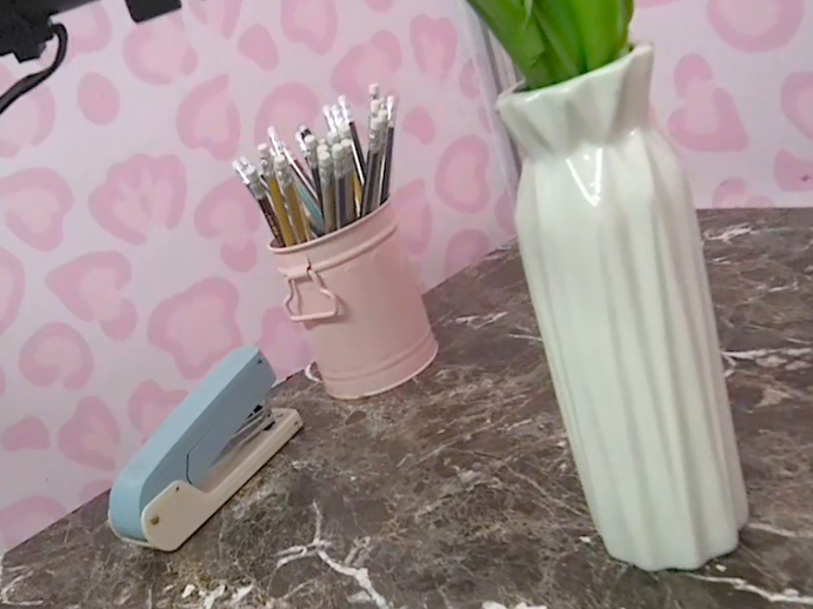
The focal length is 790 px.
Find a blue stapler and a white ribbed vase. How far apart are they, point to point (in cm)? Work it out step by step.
Blue stapler: at (220, 435), depth ≈ 51.9 cm
White ribbed vase: at (604, 205), depth ≈ 25.9 cm
Offset in the image plane ≈ 16.8 cm
Depth offset = 51.9 - 25.9 = 26.0 cm
Straight-line distance = sqrt(offset in the image plane^2 + depth offset^2) = sqrt(16.8^2 + 26.0^2) = 31.0 cm
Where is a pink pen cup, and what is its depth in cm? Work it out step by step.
Position in the image: (353, 288)
Edges: (331, 234), (383, 390)
Apparent size = sqrt((383 - 331)^2 + (390 - 234)^2) = 164 px
Actual size ≈ 11.0 cm
Distance = focal length * actual size / apparent size = 790 * 11.0 / 164 = 53.0 cm
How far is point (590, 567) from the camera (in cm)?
33.7
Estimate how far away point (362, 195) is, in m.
0.521
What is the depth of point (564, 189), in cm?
26.5
